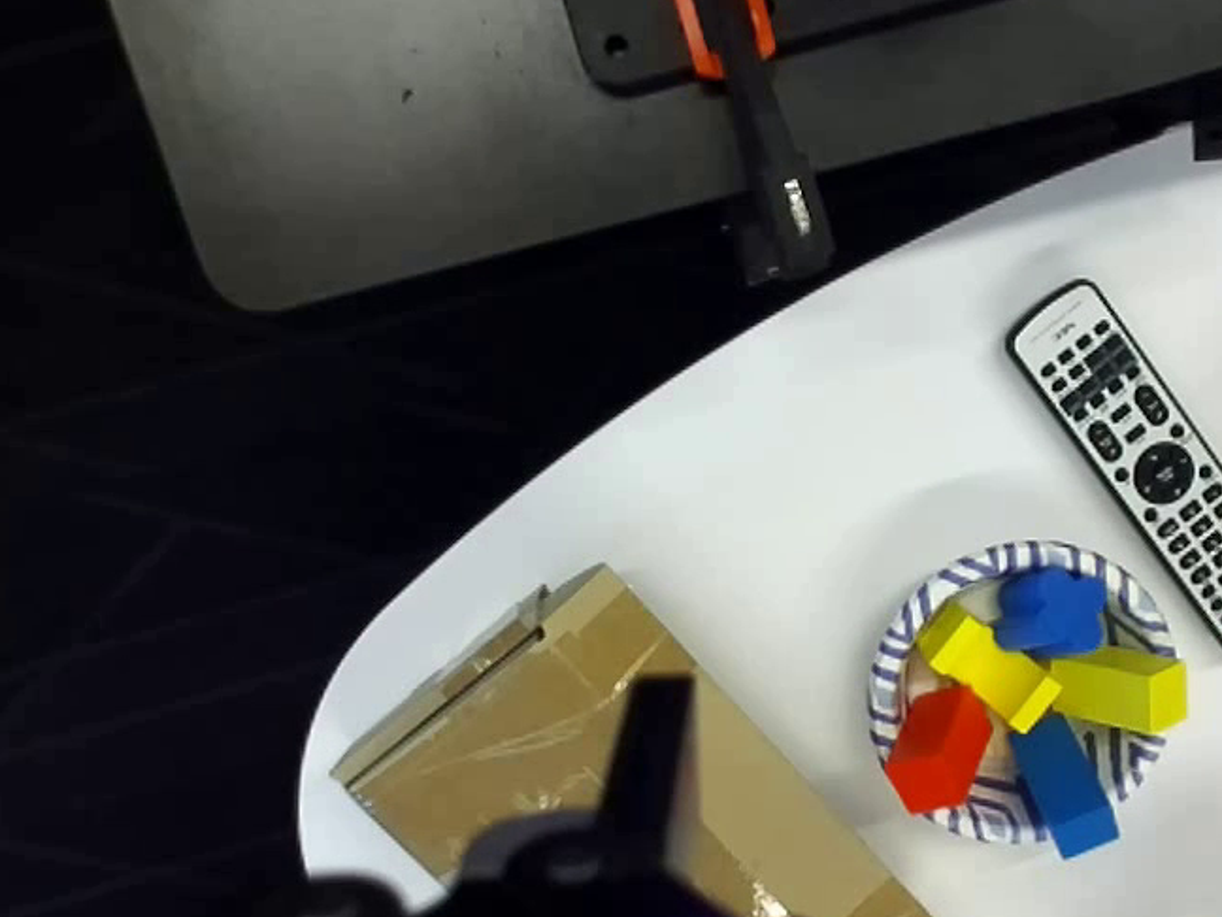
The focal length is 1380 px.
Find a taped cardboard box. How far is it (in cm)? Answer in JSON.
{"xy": [487, 753], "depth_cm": 61.3}
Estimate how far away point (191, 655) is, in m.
1.421
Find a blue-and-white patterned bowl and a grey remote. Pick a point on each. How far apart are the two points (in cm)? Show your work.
Blue-and-white patterned bowl: at (998, 819), depth ≈ 67.7 cm
Grey remote: at (1100, 385), depth ≈ 64.4 cm
Difference in the image plane ≈ 21.2 cm
Depth difference = 67.7 - 64.4 = 3.3 cm
Total distance = √(difference in the image plane² + depth difference²) = √(21.2² + 3.3²) = 21.5 cm
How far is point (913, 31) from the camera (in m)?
0.483
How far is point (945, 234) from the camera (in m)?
0.638
